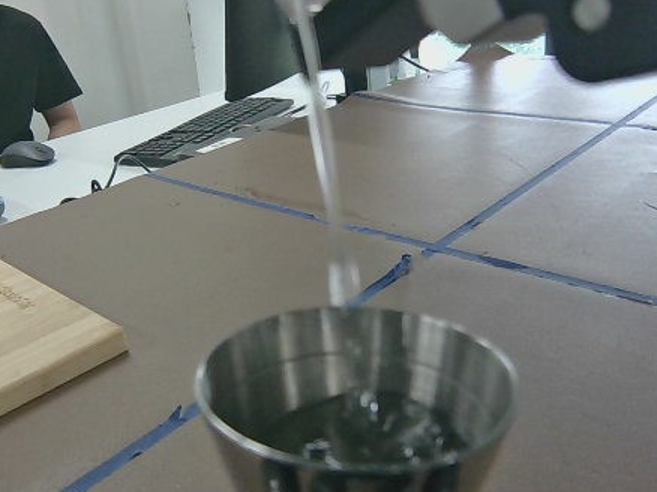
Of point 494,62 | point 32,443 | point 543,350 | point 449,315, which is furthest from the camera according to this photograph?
point 494,62

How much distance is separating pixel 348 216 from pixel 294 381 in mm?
522

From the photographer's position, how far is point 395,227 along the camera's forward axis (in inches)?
24.27

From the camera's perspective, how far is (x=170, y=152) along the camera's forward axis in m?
1.208

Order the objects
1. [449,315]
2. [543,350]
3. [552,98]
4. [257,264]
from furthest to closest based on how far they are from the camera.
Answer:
[552,98] > [257,264] > [449,315] > [543,350]

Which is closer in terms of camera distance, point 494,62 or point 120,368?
point 120,368

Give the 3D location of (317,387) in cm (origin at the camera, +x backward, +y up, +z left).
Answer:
(-13.1, -2.6, 0.2)

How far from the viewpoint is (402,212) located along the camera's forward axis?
2.127 ft

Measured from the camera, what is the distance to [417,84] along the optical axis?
115.5cm

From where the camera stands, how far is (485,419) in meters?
0.114

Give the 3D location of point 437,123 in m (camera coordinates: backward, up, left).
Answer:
(-0.919, 0.161, -0.142)

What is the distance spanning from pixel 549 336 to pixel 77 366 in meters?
0.294

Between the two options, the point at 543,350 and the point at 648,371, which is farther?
the point at 543,350

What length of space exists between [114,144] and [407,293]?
1.007 m

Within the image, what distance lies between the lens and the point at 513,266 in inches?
20.94

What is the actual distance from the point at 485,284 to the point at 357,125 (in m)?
0.481

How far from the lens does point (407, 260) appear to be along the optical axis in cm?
55.5

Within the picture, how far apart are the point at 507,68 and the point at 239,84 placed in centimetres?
49.1

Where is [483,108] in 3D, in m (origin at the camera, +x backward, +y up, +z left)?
(-0.972, 0.190, -0.214)

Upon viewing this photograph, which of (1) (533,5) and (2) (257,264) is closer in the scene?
(1) (533,5)

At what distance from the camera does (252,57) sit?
1.009 meters

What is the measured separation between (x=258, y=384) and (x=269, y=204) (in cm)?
57.4

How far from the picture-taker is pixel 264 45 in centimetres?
103.8
